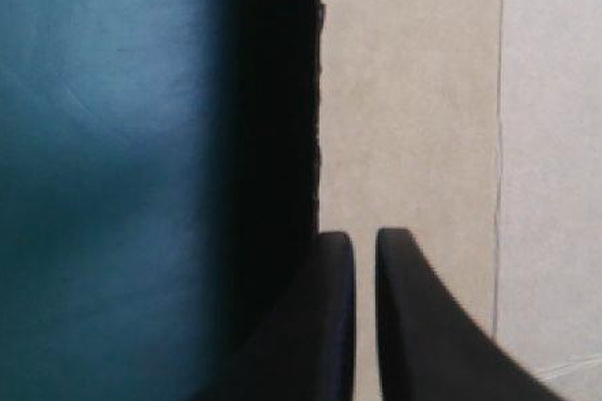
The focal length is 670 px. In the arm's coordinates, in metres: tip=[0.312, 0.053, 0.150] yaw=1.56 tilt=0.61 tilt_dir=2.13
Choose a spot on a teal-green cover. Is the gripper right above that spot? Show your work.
Teal-green cover: pixel (79, 82)
Going straight down, the gripper lands at: (218, 208)
Gap right in the picture ≈ -0.034 m
Gap up in the picture ≈ 0.037 m
Picture right, in the arm's axes = (cos(yaw), sin(yaw)) = (cos(1.56), sin(1.56)) = (0.011, 1.000)
Picture up, in the arm's axes = (-sin(yaw), cos(yaw)) = (-1.000, 0.011)
Move = gap right × picture right + gap up × picture up = -0.034 × (0.011, 1.000) + 0.037 × (-1.000, 0.011) = (-0.037, -0.034) m
Target = tip + move = (0.312, 0.053) + (-0.037, -0.034) = (0.275, 0.019) m
Distance to move = √((-0.037)² + (-0.034)²) = 0.050 m
Lined up (within 0.02 m)? 0.050 ≥ 0.02, so no
